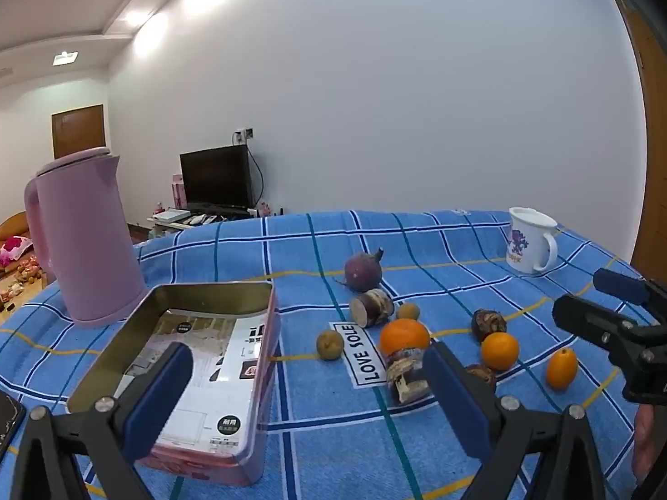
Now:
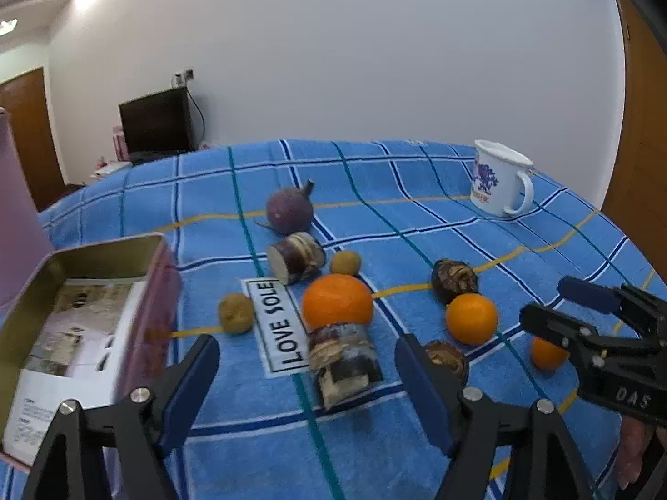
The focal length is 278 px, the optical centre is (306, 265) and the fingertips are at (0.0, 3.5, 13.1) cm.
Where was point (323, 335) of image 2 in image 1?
[399, 355]
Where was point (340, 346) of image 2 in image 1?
[410, 361]
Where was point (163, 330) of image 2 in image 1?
[272, 354]
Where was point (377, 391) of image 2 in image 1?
[432, 398]
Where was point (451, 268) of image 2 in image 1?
[485, 315]
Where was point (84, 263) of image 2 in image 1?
[190, 298]
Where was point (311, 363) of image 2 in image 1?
[389, 375]
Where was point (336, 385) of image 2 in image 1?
[408, 386]
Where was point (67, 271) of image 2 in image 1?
[171, 302]
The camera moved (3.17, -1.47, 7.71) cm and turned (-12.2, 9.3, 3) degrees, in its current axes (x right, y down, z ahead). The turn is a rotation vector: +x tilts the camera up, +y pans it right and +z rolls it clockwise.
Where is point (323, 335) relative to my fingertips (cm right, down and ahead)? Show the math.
Same point in image 1: (399, 355)
Lens distortion: too large to triangulate
Depth by eye ≈ 14.5 cm
Right of the camera = (x − centre x) × depth ÷ focal length = (323 − 306) × 14.5 ÷ 278 = 0.9 cm
Down from the camera = (y − centre y) × depth ÷ focal length = (335 − 265) × 14.5 ÷ 278 = 3.7 cm
Offset = (right, down, depth) − fingertips = (0.9, 3.7, 14.5) − (0.0, 3.5, 13.1) = (0.9, 0.2, 1.4) cm
Would the fingertips close on that exact spot? maybe
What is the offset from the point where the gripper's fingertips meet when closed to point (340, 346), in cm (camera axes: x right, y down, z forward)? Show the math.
Same point in image 1: (410, 361)
Lens distortion: too large to triangulate
Depth by eye ≈ 13.6 cm
Right of the camera = (x − centre x) × depth ÷ focal length = (340 − 306) × 13.6 ÷ 278 = 1.7 cm
Down from the camera = (y − centre y) × depth ÷ focal length = (346 − 265) × 13.6 ÷ 278 = 4.0 cm
Offset = (right, down, depth) − fingertips = (1.7, 4.0, 13.6) − (0.0, 3.5, 13.1) = (1.7, 0.5, 0.5) cm
Would the fingertips close on that exact spot? yes
